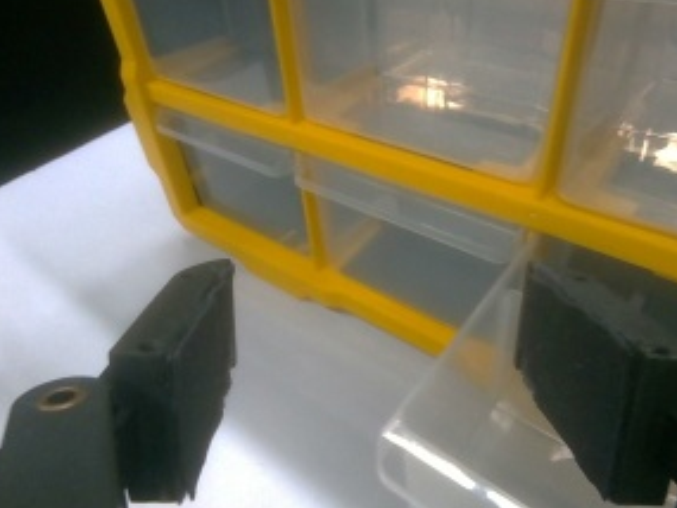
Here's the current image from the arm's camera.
### Is it the case that the spot at <580, 343> is closer to the camera than the spot at <319, 96>?
(A) Yes (B) No
(A)

### Is it the case that the spot at <421, 229> is closer to the camera than the spot at <108, 307>?
(A) No (B) Yes
(B)

### Is it the case that the spot at <654, 435> is closer to the camera than the spot at <307, 245>?
(A) No (B) Yes
(B)

### What's the length of the vector from the spot at <307, 245> to the spot at <108, 307>?
(A) 6.9 cm (B) 1.7 cm (C) 3.4 cm (D) 14.2 cm
(D)

